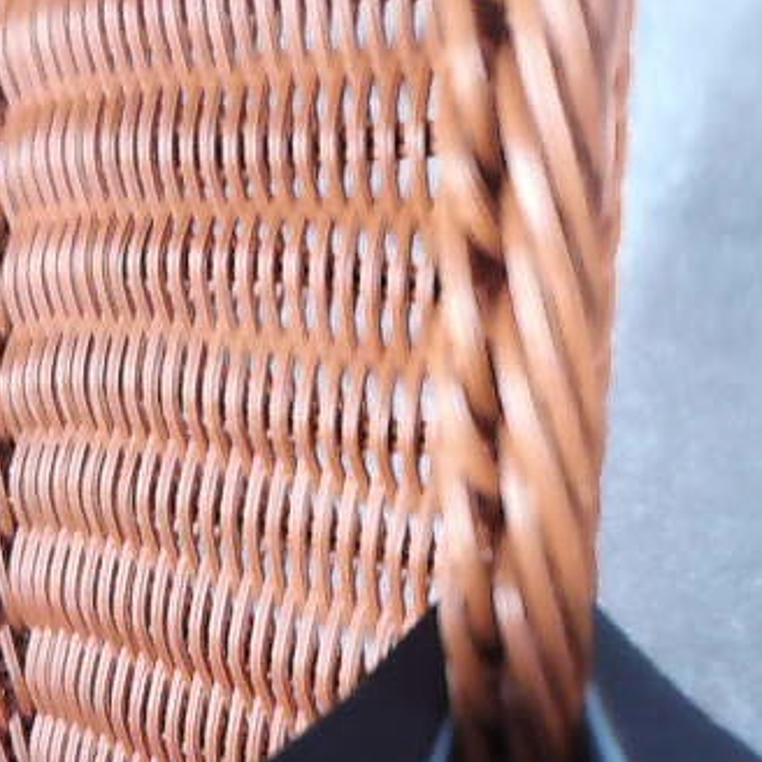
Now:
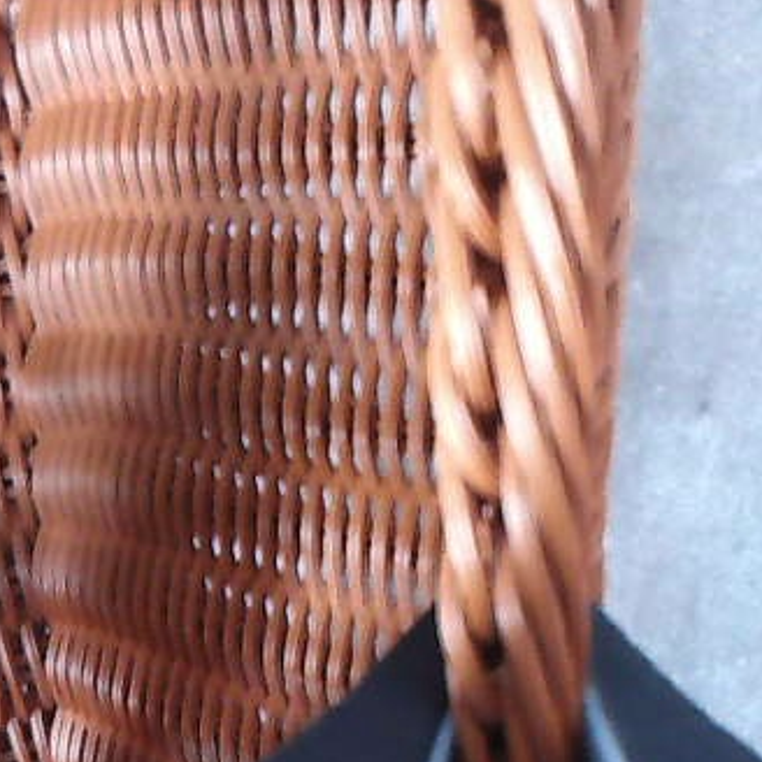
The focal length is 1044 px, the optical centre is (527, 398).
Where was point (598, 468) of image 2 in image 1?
moved
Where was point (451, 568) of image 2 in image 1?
moved
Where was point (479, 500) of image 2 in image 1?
moved
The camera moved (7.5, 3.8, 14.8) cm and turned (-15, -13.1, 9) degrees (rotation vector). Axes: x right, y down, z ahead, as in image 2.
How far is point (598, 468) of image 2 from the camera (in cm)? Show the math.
Match in image 1: it moved, so can't triangulate
Depth ≈ 10.1 cm
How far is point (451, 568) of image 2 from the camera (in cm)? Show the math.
Match in image 1: it moved, so can't triangulate
Depth ≈ 9.9 cm
